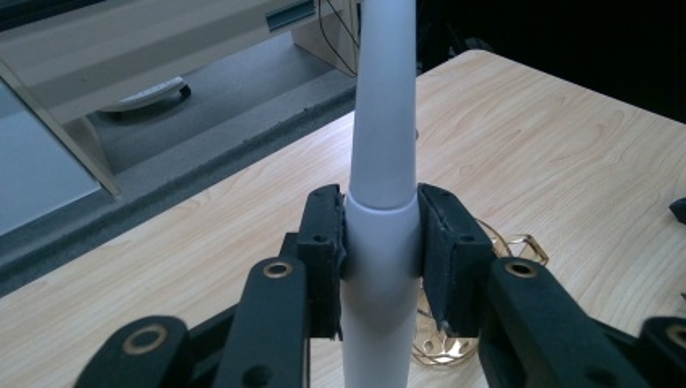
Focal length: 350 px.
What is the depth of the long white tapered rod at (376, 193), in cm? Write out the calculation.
True size ≈ 1.7 cm
Edges: (348, 192), (415, 195)
Size in pixels = √((415 - 348)² + (195 - 192)²) = 67 px
Depth = focal length × true size / size in pixels = 350 × 1.7 / 67 = 8.9 cm
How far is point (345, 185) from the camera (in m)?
0.406
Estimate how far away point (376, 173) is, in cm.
8.5
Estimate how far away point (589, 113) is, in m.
0.437
